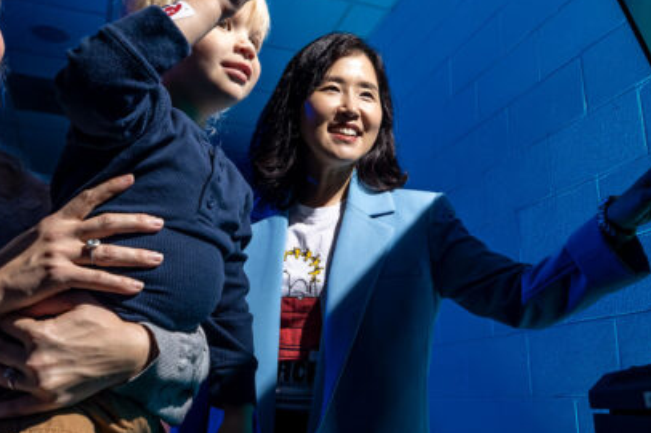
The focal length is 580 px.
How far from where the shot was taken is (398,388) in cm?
137

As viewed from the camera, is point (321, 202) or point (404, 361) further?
point (321, 202)

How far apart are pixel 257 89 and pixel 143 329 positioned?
13.1 feet

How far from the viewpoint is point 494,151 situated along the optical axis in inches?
81.4

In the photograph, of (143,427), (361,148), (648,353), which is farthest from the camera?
(361,148)

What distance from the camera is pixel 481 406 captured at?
2025mm

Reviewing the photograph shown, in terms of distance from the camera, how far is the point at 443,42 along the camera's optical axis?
8.52 feet

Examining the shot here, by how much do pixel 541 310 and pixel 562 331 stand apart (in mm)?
551

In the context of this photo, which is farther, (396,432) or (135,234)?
(396,432)

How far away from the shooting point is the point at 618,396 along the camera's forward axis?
26.8 inches

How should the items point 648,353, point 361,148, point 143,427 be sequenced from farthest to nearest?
point 361,148
point 648,353
point 143,427

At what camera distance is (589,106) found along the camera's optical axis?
1.55 metres

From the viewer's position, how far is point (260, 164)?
1.73 metres

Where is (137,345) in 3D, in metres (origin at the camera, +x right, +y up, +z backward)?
(-0.26, -0.18, -0.93)

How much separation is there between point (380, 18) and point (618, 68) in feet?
7.32

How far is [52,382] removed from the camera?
82 centimetres

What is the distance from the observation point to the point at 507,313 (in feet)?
4.08

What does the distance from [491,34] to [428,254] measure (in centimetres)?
111

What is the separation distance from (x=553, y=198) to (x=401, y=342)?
0.69m

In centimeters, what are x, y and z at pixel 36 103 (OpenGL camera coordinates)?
(-225, 93, -523)

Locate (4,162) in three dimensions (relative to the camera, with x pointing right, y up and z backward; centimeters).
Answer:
(-55, 10, -117)

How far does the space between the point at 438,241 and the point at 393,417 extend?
1.47 feet

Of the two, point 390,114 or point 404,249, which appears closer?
point 404,249
